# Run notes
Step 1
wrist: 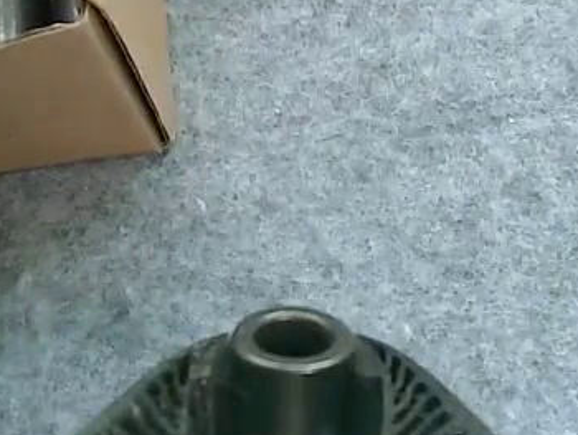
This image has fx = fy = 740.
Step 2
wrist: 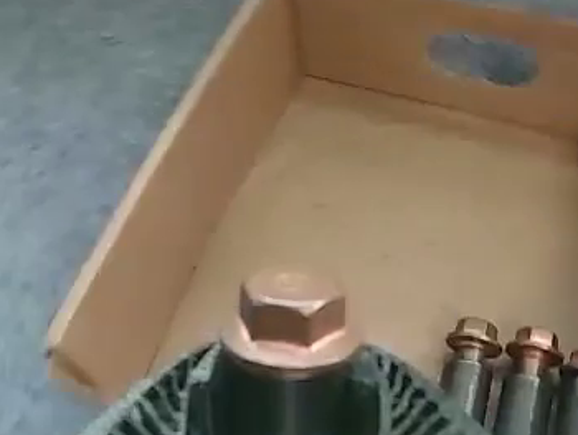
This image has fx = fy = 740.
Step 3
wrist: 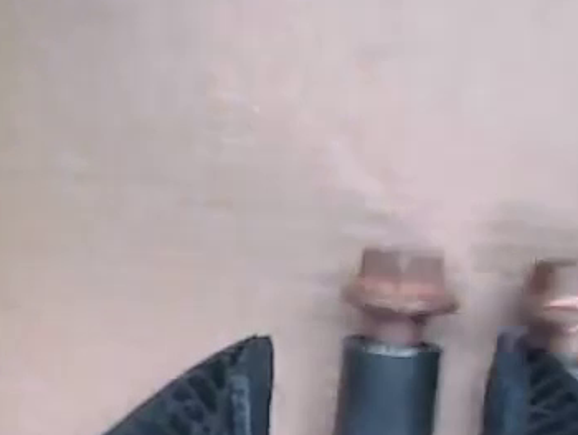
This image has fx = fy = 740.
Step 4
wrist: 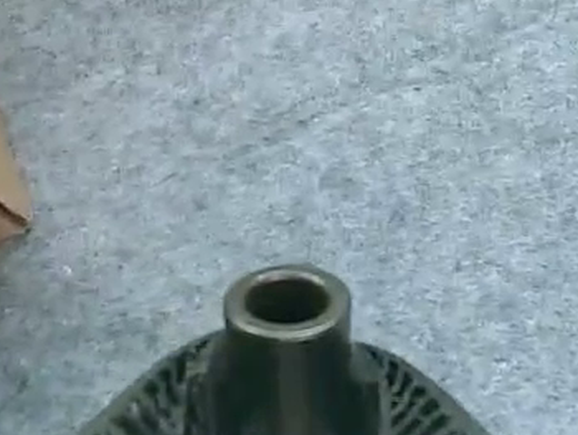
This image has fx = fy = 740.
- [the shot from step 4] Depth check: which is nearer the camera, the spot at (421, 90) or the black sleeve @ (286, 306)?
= black sleeve @ (286, 306)
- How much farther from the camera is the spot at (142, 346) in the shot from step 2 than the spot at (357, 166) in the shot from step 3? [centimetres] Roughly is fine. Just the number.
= 13
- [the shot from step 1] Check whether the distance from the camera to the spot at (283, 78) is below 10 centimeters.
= no
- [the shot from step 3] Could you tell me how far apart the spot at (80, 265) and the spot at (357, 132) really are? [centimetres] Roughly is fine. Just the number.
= 6
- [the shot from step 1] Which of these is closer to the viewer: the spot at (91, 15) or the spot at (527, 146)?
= spot at (91, 15)
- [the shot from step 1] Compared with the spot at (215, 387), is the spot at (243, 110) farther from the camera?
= yes
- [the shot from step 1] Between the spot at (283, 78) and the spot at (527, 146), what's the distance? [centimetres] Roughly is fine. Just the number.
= 7
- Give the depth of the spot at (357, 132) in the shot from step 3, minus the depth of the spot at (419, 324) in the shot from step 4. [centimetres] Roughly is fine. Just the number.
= -6
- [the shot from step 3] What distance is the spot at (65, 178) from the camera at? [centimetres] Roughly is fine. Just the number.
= 16
